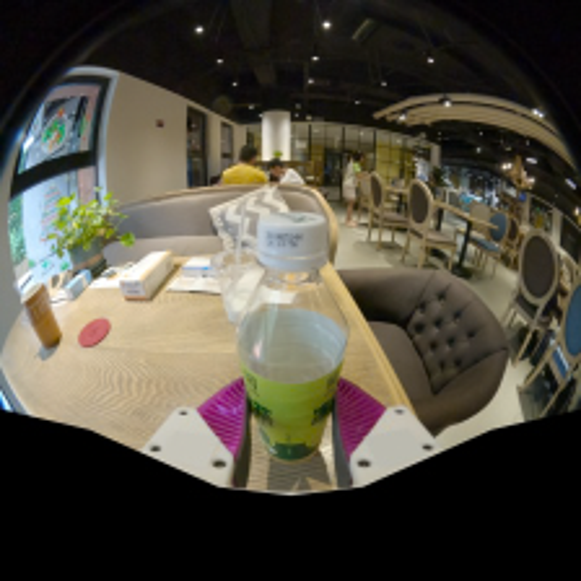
Q1. Estimate the camera's range to the white box at x=136, y=276. I need it in m.
A1. The white box at x=136, y=276 appears at a camera distance of 0.406 m.

Q2. Which is more close to camera, the long wooden table at x=143, y=364 or the grey tufted armchair at x=442, y=333?
A2. Comparing the long wooden table at x=143, y=364 and the grey tufted armchair at x=442, y=333, the smaller distance from the camera belongs to the long wooden table.

Q3. need distance the long wooden table at x=143, y=364 to the grey tufted armchair at x=442, y=333
I need it in m.
A3. The Euclidean distance from the long wooden table at x=143, y=364 to the grey tufted armchair at x=442, y=333 measures 0.765 m.

Q4. Which is nearer to the camera, would you say: the surface at x=418, y=315 or the surface at x=296, y=151?
A4. In the depth comparison of the surface at x=418, y=315 and the surface at x=296, y=151, the closer one is the surface at x=418, y=315.

Q5. whats closer to the camera the surface at x=195, y=307 or the surface at x=385, y=359
A5. When the surface at x=195, y=307 and the surface at x=385, y=359 are compared by distance to the camera, the closer is the surface at x=385, y=359.

Q6. Tell me how far it is between the white box at x=136, y=276 and the surface at x=296, y=151. I need it in m.
A6. As the crow flies, the white box at x=136, y=276 to the surface at x=296, y=151 is 6.210 m.

Q7. Does the surface at x=271, y=107 or the surface at x=213, y=367 sit farther from the camera?
A7. Of the surface at x=271, y=107 and the surface at x=213, y=367, the one sitting further away is the surface at x=271, y=107.

